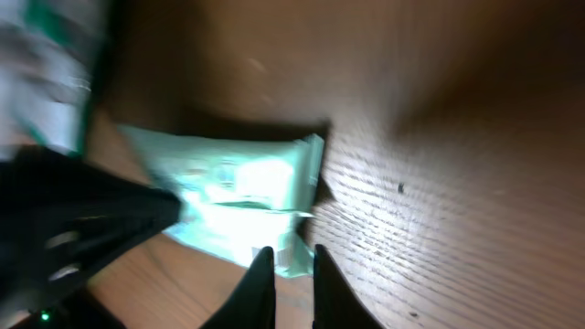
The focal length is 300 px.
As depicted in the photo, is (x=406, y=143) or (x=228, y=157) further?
(x=228, y=157)

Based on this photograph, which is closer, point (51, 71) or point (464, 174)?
point (464, 174)

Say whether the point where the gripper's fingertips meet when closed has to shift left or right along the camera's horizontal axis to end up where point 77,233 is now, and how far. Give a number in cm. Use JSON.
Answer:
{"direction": "left", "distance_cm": 10.0}

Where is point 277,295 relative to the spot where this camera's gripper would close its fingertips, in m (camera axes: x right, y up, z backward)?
(-0.008, -0.050, -0.094)

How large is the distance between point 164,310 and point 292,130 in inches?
9.26

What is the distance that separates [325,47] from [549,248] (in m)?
0.112

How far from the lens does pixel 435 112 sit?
11.0 centimetres

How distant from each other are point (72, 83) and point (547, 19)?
0.251m

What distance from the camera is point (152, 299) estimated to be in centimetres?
28.2

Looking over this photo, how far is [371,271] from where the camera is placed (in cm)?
14.7

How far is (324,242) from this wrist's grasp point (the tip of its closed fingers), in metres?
0.064

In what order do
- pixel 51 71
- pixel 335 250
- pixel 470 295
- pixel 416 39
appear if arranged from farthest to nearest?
pixel 51 71 > pixel 335 250 > pixel 470 295 > pixel 416 39

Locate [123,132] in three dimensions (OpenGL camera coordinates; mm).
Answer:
(-119, 22, -211)

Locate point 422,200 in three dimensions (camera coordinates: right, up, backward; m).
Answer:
(0.055, -0.016, -0.123)

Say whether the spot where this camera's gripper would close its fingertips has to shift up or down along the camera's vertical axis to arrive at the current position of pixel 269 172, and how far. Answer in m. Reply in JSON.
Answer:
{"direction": "up", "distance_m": 0.030}

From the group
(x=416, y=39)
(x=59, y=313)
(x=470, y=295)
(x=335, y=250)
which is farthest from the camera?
(x=59, y=313)

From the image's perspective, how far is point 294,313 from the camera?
186 millimetres

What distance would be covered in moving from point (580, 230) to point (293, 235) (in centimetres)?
11.5

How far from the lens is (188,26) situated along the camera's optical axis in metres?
0.152

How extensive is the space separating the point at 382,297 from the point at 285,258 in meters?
0.053

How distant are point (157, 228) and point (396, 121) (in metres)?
0.147

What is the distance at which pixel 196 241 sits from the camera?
7.76 inches

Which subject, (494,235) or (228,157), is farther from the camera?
(228,157)

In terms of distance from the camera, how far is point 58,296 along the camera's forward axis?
0.146m

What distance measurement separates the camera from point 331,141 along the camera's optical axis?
13.4cm

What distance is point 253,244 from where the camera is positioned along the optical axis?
6.73 inches

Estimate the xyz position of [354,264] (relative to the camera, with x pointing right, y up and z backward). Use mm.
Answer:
(33, -52, -151)
